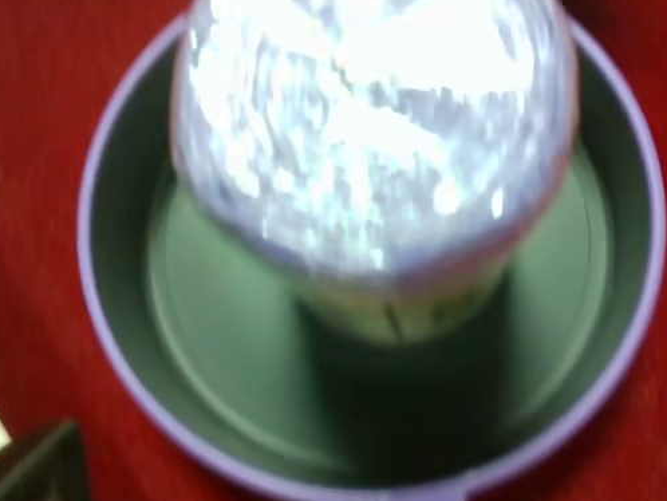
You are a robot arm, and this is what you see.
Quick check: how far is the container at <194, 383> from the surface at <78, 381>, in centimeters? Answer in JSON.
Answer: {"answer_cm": 3.5}
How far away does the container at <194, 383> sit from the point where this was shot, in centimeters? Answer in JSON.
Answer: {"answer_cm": 23.5}
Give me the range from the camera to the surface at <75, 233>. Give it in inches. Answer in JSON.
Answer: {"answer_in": 9.9}
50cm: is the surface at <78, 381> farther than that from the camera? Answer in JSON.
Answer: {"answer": false}
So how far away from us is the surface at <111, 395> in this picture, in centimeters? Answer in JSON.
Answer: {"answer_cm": 24.1}
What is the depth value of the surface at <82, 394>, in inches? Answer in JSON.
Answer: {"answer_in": 9.5}
